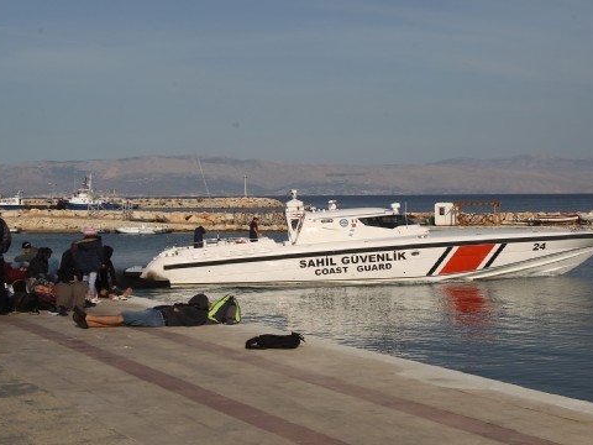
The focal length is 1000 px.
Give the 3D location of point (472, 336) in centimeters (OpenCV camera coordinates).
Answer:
(355, 230, 2041)

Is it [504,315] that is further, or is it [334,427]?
[504,315]

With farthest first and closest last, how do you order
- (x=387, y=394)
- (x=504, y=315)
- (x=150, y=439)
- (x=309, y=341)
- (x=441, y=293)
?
(x=441, y=293) → (x=504, y=315) → (x=309, y=341) → (x=387, y=394) → (x=150, y=439)

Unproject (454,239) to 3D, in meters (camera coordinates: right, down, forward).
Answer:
(5.15, 0.55, 33.10)

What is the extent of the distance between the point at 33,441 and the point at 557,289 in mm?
27233

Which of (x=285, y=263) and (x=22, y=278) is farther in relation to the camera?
(x=285, y=263)

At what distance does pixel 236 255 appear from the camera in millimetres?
31466

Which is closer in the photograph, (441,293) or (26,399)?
(26,399)

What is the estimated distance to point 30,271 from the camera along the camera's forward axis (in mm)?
20054

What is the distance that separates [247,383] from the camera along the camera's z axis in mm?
10324

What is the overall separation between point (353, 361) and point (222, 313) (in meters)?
3.82

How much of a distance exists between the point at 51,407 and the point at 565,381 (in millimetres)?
8805

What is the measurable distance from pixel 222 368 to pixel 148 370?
83cm

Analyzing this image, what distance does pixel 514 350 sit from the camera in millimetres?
18420

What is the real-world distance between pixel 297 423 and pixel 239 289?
23.1 metres

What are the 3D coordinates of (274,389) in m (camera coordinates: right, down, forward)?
(-0.22, 1.67, 10.03)

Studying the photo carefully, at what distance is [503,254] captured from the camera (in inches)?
1321

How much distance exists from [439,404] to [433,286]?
23.6m

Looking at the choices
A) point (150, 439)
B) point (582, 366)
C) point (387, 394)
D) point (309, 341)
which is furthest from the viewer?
point (582, 366)

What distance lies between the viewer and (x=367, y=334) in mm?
20981

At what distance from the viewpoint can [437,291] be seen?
31322mm

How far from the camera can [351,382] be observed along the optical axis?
10.4 meters

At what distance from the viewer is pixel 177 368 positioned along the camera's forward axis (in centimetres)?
1117
